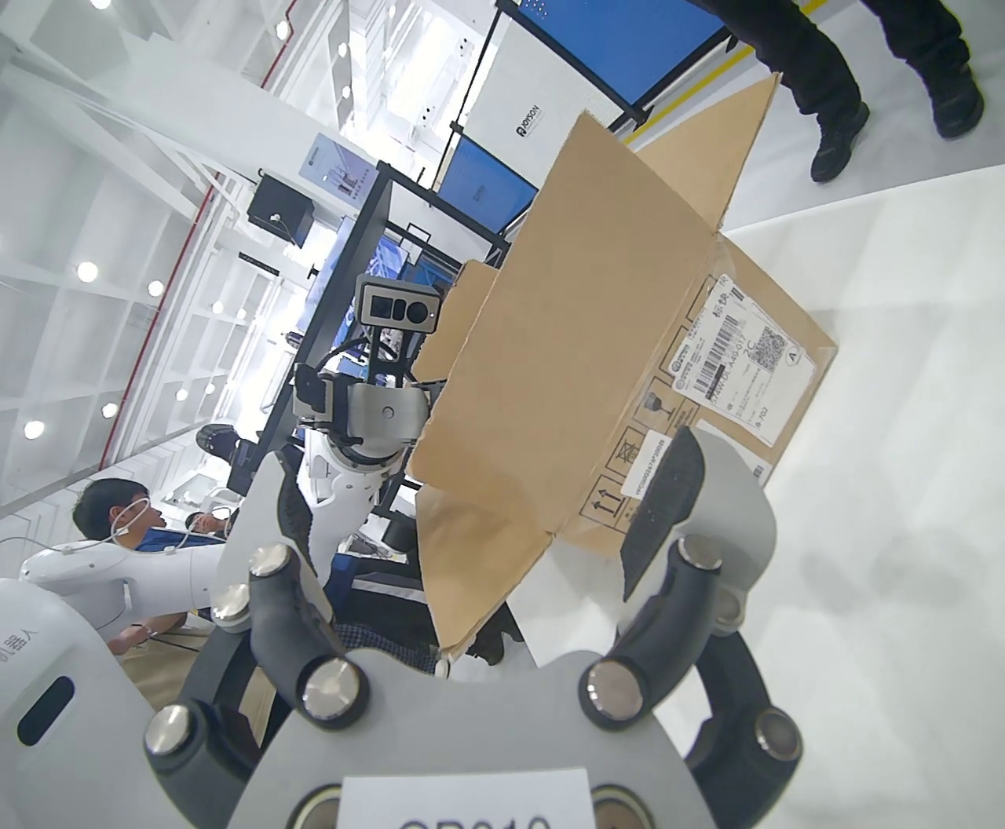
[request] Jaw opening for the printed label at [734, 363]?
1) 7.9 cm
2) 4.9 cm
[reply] 1) 7.9 cm
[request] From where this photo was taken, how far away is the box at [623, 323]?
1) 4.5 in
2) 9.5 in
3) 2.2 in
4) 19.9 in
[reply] 2) 9.5 in
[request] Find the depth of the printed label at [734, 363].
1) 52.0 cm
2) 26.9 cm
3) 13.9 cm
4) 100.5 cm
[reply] 2) 26.9 cm
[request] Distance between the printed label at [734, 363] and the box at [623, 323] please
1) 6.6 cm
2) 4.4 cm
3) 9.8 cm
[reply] 3) 9.8 cm
